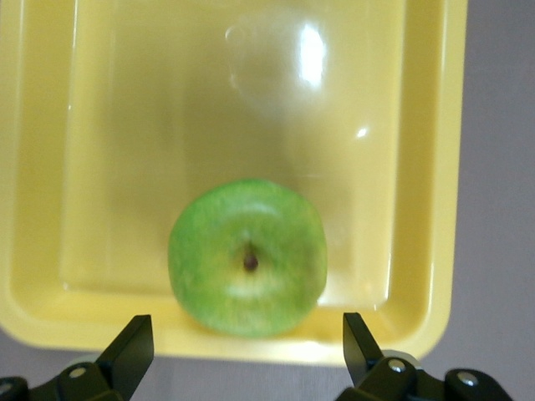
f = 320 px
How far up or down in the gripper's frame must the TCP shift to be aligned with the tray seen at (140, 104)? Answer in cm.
Up 11.7 cm.

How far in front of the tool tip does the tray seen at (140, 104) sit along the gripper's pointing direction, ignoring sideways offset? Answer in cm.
About 5.9 cm.

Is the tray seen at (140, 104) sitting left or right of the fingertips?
Left.

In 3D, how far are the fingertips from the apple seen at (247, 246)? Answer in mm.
About 48 mm.

